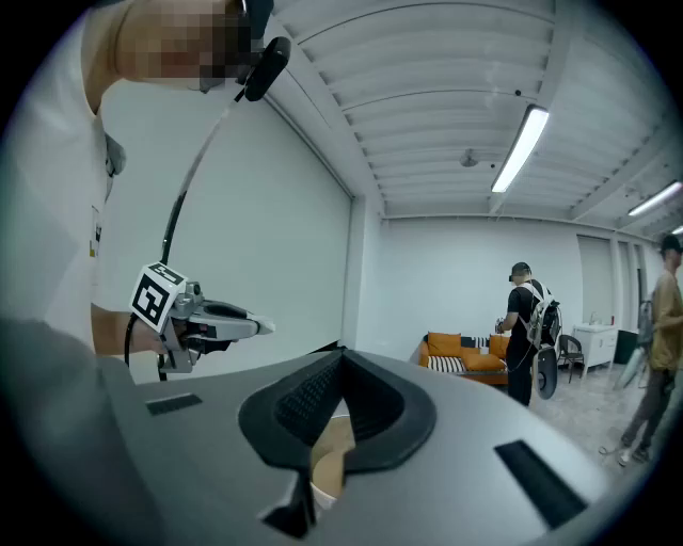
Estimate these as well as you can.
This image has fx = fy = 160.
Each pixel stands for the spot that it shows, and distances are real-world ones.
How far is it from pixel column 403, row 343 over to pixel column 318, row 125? approximately 330.3 centimeters
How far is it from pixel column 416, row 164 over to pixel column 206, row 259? approximately 245.8 centimeters
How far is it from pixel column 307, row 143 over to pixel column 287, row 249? approximately 107.5 centimeters
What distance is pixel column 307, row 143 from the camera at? approximately 129.8 centimeters
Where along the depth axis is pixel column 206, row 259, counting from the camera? approximately 66.2 centimeters
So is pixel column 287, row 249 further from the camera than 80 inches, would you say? no
